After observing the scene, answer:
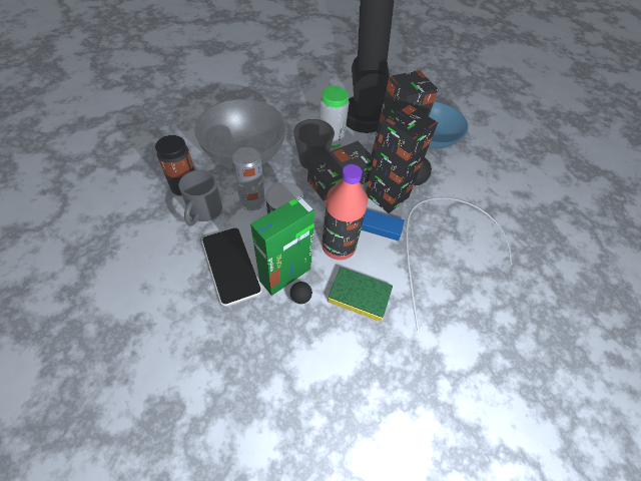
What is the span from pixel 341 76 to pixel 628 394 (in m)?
0.973

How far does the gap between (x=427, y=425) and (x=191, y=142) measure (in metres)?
0.767

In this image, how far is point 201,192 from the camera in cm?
78.5

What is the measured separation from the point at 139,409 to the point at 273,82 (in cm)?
85.8

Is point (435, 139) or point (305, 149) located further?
point (435, 139)

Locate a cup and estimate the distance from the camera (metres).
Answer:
[312,136], 0.863 metres

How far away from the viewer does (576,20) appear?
136.8 cm

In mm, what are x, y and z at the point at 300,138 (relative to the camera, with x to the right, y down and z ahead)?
(-45, -232, 850)

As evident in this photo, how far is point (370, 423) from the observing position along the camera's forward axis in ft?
1.861

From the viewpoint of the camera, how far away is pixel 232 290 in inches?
26.35

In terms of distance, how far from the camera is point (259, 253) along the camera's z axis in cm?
58.6

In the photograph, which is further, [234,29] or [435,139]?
[234,29]

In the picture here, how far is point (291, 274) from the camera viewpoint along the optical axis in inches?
26.32

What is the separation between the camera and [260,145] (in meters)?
0.888

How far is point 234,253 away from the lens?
28.07 inches

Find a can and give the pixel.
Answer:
(249, 177)

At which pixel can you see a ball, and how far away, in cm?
[300, 293], 64.2 cm

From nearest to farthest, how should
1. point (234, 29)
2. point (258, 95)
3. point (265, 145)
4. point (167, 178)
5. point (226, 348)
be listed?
point (226, 348)
point (167, 178)
point (265, 145)
point (258, 95)
point (234, 29)

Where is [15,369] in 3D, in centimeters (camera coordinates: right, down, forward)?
(-47.6, 20.1, 58.1)

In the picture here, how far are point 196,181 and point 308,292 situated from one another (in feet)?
1.080

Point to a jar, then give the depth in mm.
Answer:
(174, 160), 709 mm
